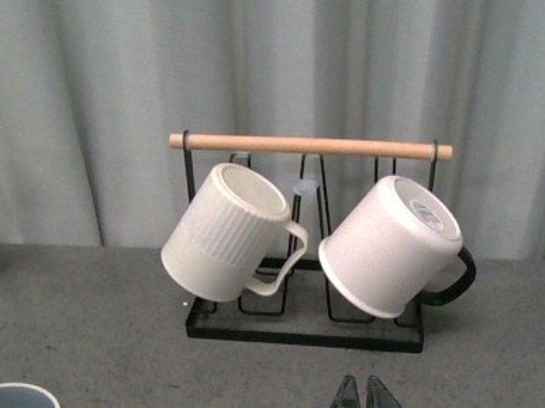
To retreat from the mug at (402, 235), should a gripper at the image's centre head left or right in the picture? left
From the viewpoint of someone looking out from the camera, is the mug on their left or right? right
